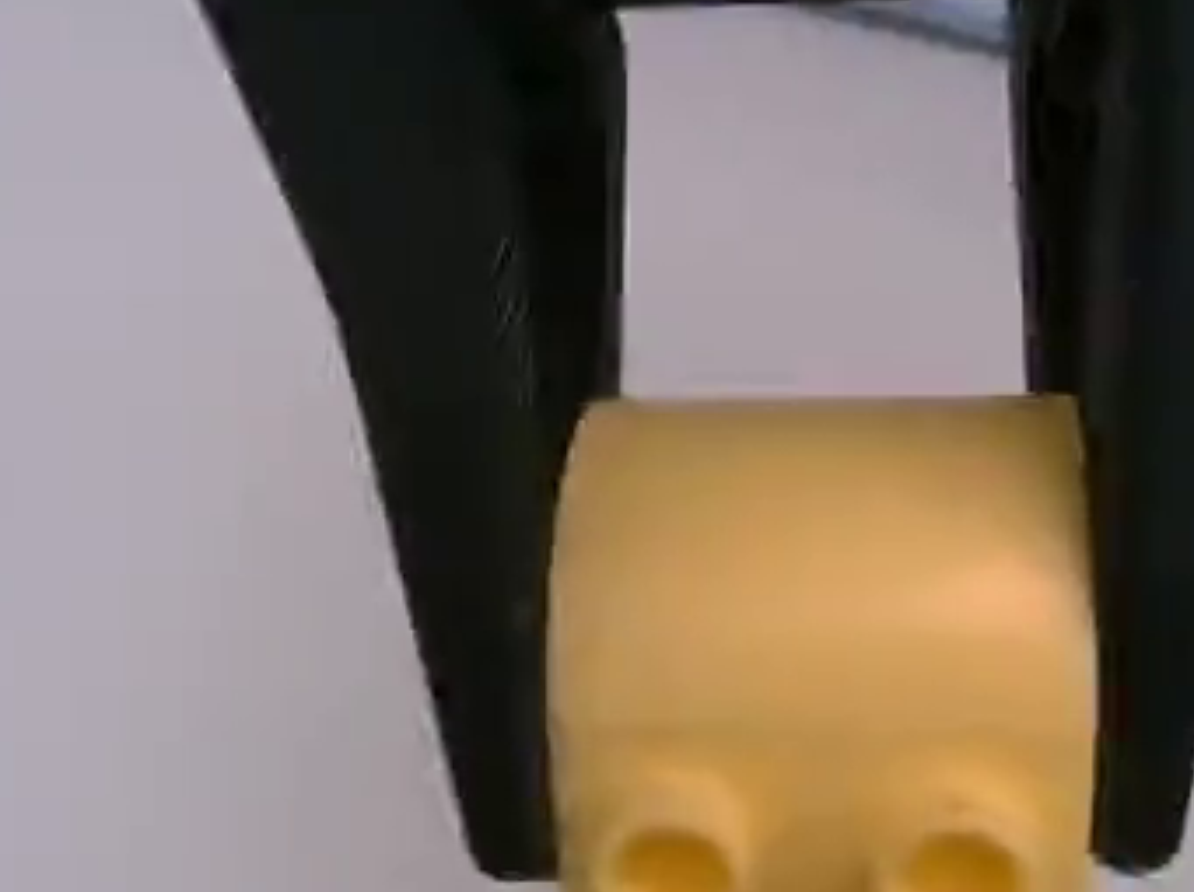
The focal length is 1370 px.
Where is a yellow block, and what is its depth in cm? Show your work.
Position in the image: (821, 610)
Opposite edges: (558, 790), (1090, 790)
Span in pixels = 1090 - 558 = 532 px
Real span ≈ 3.0 cm
Depth = focal length · real span / span in pixels = 1370 · 3.0 / 532 = 7.7 cm
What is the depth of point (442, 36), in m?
0.065
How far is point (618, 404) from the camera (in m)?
0.085
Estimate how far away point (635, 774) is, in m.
0.077
